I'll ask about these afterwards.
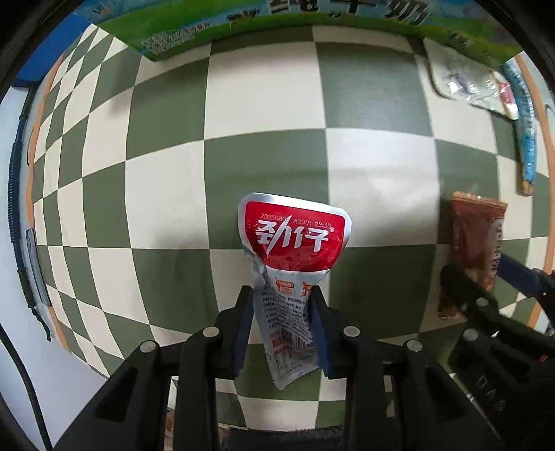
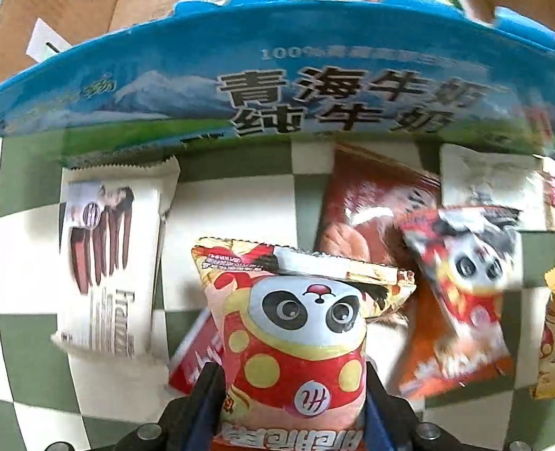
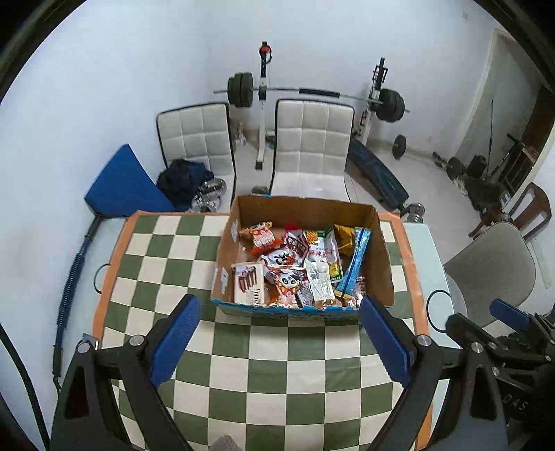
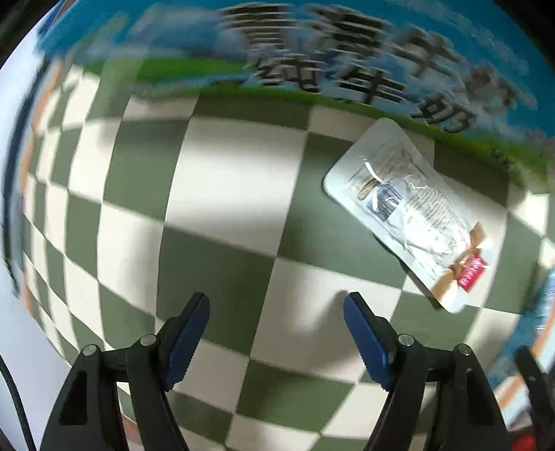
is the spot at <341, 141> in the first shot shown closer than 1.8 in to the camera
No
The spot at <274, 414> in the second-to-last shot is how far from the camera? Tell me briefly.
Looks like 12.0 in.
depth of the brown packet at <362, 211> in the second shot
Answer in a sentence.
It's roughly 6.5 in from the lens.
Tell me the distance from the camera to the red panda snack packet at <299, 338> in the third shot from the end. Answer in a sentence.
I'd estimate 3.5 in.
